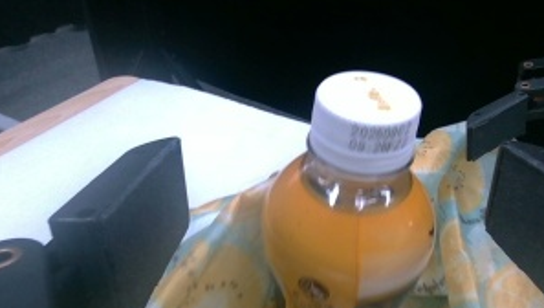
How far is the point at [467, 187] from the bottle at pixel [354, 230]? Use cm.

About 14.9cm.

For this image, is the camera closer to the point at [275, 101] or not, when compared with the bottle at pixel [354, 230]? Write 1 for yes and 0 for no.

0

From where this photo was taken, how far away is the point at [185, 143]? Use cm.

About 38.6cm.

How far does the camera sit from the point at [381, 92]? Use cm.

About 11.3cm.

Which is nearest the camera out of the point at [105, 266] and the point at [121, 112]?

The point at [105, 266].

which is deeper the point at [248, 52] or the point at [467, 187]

The point at [248, 52].

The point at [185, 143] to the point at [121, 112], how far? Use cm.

About 9.2cm.

